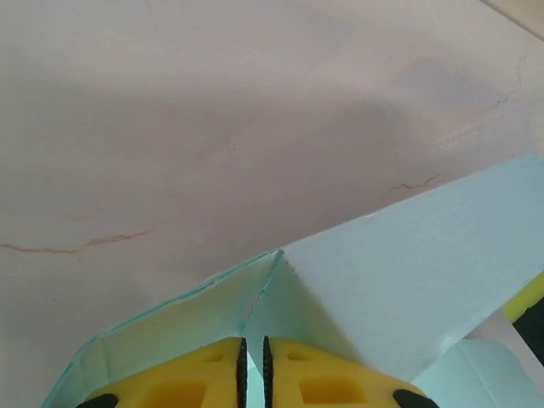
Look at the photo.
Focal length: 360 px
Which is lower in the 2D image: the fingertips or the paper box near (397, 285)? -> the fingertips
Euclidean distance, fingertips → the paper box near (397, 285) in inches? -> 1.6
